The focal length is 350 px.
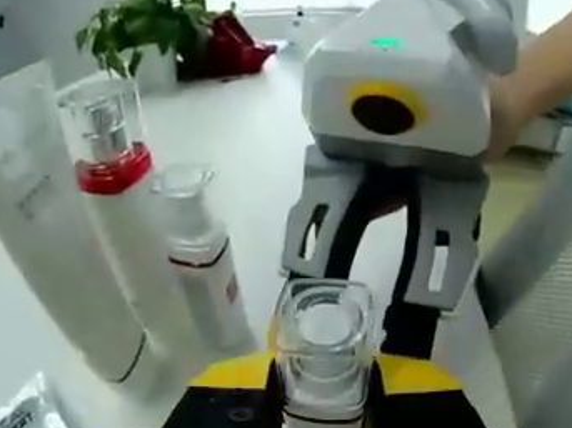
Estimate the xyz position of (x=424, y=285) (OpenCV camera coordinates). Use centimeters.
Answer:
(5.6, 3.0, 13.6)

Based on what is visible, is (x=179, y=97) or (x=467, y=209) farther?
(x=179, y=97)

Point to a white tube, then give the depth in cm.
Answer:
[32, 215], 11.1 cm

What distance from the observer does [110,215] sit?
0.160 metres

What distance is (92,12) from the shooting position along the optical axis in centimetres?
208.6

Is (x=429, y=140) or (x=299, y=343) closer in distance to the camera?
(x=299, y=343)

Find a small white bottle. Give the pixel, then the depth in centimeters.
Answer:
(199, 273), 17.2 centimeters

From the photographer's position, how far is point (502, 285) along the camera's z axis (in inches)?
9.11

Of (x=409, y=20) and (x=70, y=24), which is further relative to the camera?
(x=70, y=24)

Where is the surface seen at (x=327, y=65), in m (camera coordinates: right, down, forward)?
(0.013, -0.050, 0.111)

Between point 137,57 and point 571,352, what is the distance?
3.130 ft

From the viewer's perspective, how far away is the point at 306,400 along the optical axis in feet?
0.319

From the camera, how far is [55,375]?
19.3 centimetres

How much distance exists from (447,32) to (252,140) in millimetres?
428

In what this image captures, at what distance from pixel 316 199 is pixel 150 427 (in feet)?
0.540

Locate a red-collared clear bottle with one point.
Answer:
(115, 174)

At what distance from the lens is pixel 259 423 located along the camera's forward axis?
0.070 m

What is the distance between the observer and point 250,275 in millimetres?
280

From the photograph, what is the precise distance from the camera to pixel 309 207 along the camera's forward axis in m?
0.165

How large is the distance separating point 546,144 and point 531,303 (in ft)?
8.668

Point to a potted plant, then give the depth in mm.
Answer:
(157, 24), 715 mm
